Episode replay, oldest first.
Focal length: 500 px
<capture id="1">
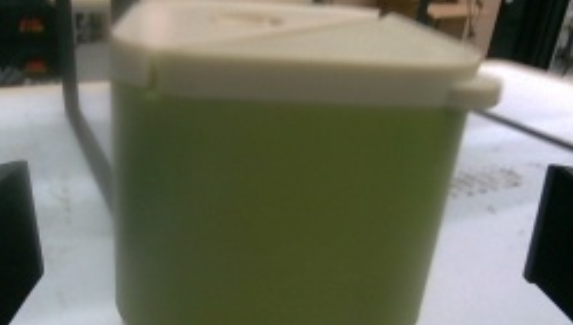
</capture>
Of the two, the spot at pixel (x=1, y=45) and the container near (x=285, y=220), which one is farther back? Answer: The spot at pixel (x=1, y=45).
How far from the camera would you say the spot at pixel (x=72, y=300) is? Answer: 19.6 centimetres.
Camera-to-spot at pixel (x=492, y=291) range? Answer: 23.8 centimetres.
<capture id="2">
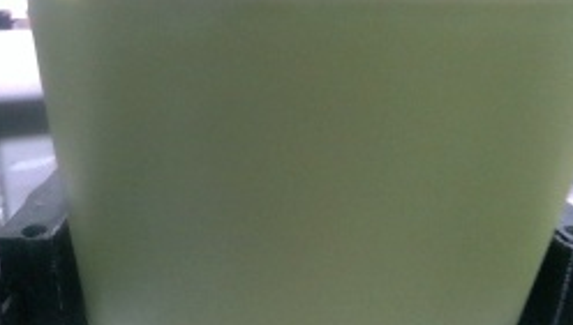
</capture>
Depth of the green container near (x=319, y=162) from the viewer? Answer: 5.4 centimetres.
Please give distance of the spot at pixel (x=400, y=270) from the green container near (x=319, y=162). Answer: 1.8 centimetres.
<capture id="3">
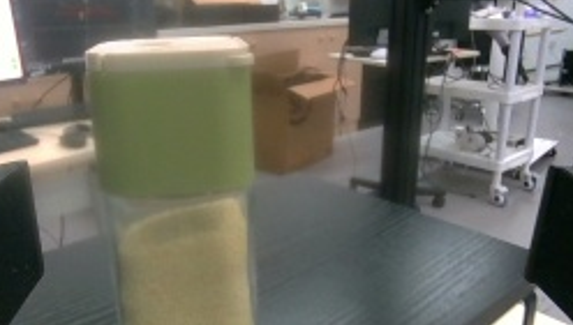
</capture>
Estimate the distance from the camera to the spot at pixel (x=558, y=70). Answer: 508.5 centimetres.
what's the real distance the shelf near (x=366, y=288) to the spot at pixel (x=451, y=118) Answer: 312.7 centimetres.
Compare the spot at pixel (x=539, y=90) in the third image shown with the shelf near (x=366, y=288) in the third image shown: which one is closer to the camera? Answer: The shelf near (x=366, y=288) in the third image shown.
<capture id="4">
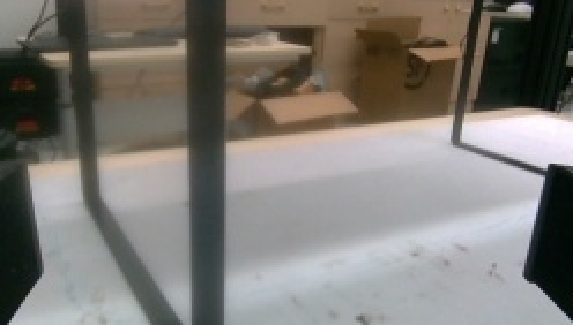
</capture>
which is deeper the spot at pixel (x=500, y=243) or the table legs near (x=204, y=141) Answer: The spot at pixel (x=500, y=243).
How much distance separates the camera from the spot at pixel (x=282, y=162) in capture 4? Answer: 43.1 centimetres.
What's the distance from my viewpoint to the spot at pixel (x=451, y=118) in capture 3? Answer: 321.4 centimetres.
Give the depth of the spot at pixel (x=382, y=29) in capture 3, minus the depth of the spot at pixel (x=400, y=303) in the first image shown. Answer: 202.9 centimetres.
